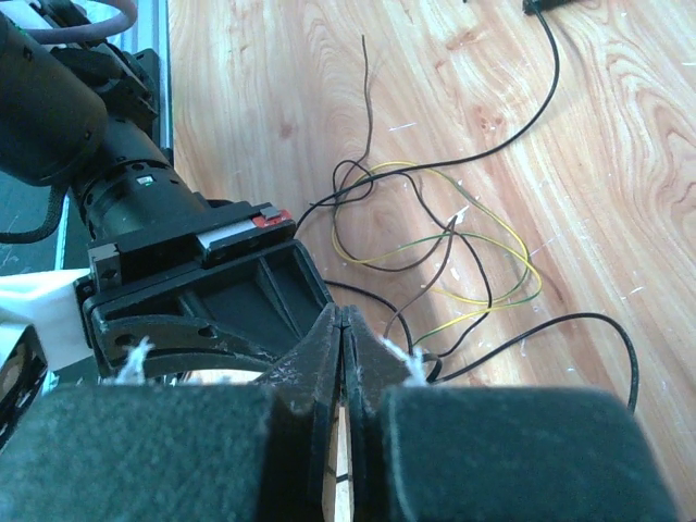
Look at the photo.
**Question:** Measure the straight-line distance from the surface at (582, 103) to the surface at (168, 348).
**Answer:** 31.5 centimetres

**Question:** How far is the surface at (532, 376) from where the picture was taken?
**Answer:** 24.9 centimetres

**Question:** How much distance separates the camera from the surface at (168, 348)?
**Answer:** 18.6 centimetres

**Question:** Which is nearer in depth, the surface at (272, 70) or the surface at (498, 328)?
**Answer:** The surface at (498, 328)

**Question:** which is nearer, the surface at (27, 372) or the surface at (305, 30)
**Answer:** The surface at (27, 372)

**Question:** Find the depth of the surface at (582, 103).
**Answer:** 30.3 centimetres

**Question:** Quick check: how far is the surface at (305, 30) from the surface at (498, 328)?
**Answer:** 34.0 centimetres

